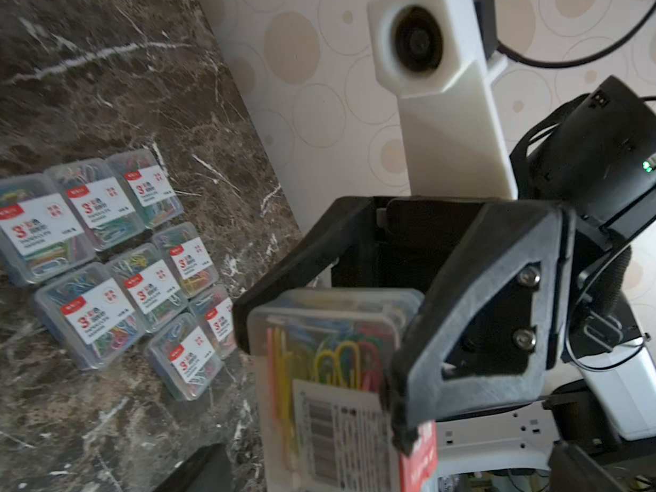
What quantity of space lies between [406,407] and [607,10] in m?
0.679

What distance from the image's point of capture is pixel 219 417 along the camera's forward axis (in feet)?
1.381

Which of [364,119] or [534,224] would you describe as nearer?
[534,224]

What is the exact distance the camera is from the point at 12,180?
302mm

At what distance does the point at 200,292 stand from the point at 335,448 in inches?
14.16

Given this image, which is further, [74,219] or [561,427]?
[561,427]

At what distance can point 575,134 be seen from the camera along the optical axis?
0.588ft

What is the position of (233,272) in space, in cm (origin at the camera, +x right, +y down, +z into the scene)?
(-12.2, 3.4, 50.8)

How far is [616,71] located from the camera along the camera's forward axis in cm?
50.2

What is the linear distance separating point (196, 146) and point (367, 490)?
0.496m

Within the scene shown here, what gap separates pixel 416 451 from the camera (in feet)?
0.289

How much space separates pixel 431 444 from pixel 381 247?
8.8 cm

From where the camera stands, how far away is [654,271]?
1.843 feet

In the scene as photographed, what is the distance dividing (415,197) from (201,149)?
1.435 ft

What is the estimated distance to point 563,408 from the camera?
0.380m

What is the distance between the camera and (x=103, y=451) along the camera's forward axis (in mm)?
316

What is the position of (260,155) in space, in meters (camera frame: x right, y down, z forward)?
(-0.109, -0.145, 0.651)

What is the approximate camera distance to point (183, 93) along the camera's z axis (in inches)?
20.68

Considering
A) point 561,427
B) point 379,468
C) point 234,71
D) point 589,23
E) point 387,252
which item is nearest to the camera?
point 379,468

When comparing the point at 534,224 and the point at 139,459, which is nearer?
the point at 534,224

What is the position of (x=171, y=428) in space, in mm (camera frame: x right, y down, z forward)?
(-147, 166, 370)

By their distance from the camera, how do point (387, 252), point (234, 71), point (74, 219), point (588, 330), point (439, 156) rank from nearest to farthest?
1. point (439, 156)
2. point (387, 252)
3. point (588, 330)
4. point (74, 219)
5. point (234, 71)

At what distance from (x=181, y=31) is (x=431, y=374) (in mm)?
613
